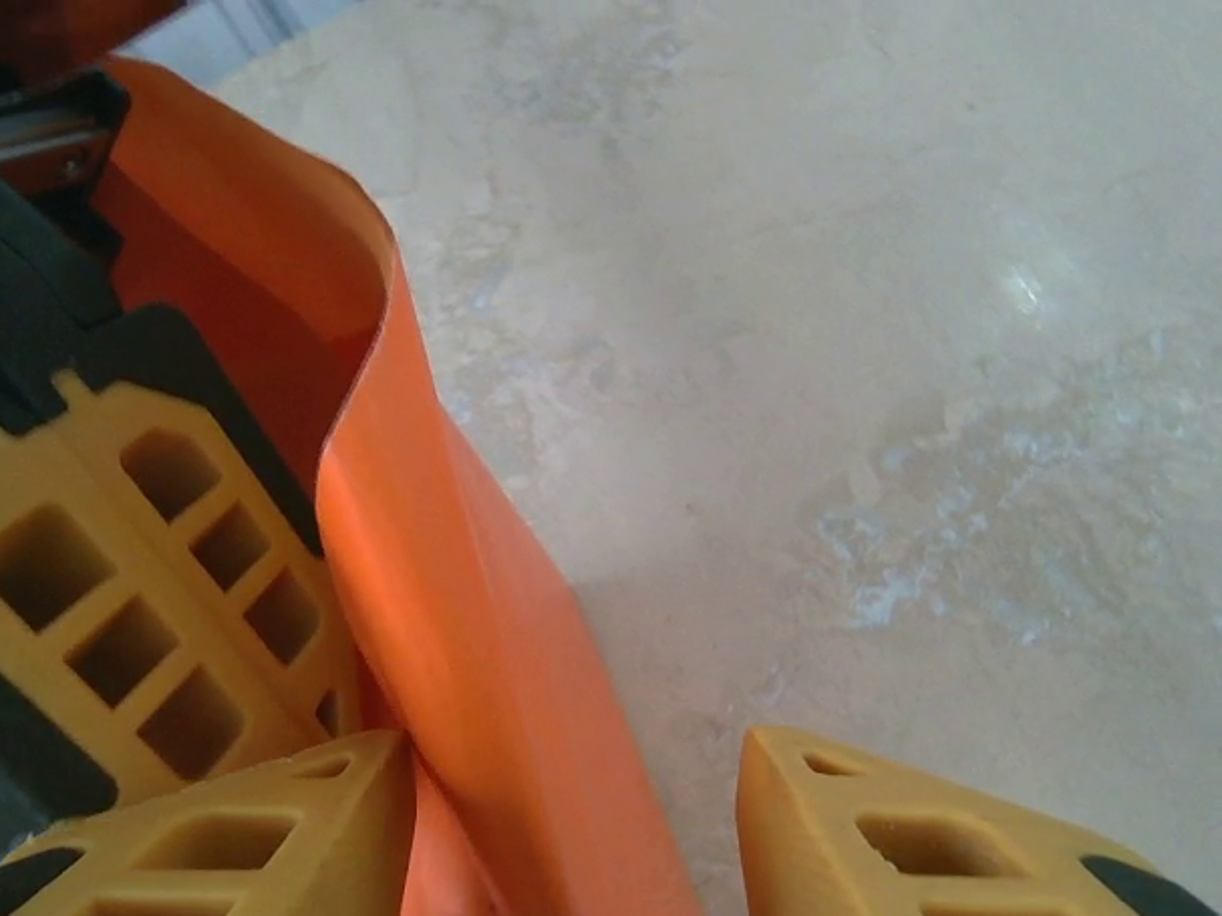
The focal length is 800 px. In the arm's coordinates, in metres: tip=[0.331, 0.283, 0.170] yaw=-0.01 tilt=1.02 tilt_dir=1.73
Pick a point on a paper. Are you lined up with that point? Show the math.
Paper: pixel (468, 604)
Going straight down, the gripper lands at: (725, 869)
Error right in the picture ≈ -0.006 m
Error up in the picture ≈ 0.013 m
Picture right, in the arm's axes = (cos(yaw), sin(yaw)) = (cos(-0.01), sin(-0.01)) = (1.000, -0.010)
Picture up, in the arm's axes = (-sin(yaw), cos(yaw)) = (0.010, 1.000)
Move = error right × picture right + error up × picture up = -0.006 × (1.000, -0.010) + 0.013 × (0.010, 1.000) = (-0.006, 0.013) m
Goal = tip + move = (0.331, 0.283) + (-0.006, 0.013) = (0.325, 0.296) m
Distance to move = √((-0.006)² + 0.013²) = 0.014 m
Lined up (within 0.02 m)? 0.014 < 0.02, so yes
